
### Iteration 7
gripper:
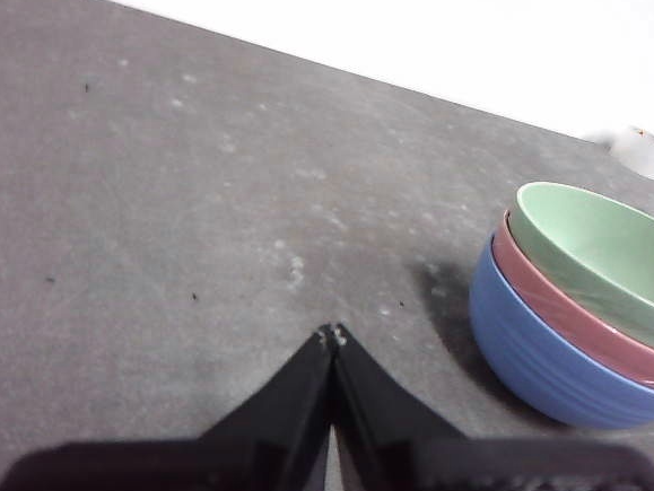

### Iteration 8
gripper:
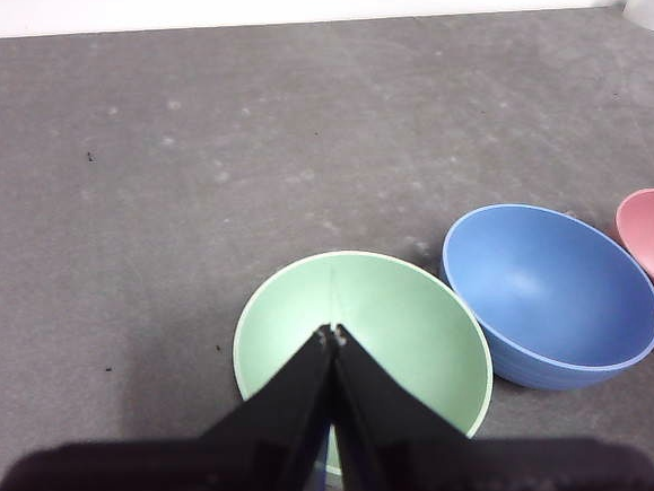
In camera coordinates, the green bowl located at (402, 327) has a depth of 36.2 cm.
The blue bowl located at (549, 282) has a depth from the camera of 42.2 cm.
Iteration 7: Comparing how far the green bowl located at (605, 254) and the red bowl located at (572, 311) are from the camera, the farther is the green bowl.
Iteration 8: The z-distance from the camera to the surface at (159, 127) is 56.0 cm.
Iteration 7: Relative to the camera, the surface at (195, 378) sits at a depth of 25.5 cm.
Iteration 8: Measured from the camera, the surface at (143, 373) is 35.7 cm away.
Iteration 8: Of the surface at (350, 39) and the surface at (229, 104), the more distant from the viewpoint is the surface at (350, 39).
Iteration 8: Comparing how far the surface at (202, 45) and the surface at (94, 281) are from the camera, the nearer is the surface at (94, 281).
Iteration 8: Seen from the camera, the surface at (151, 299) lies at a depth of 40.0 cm.
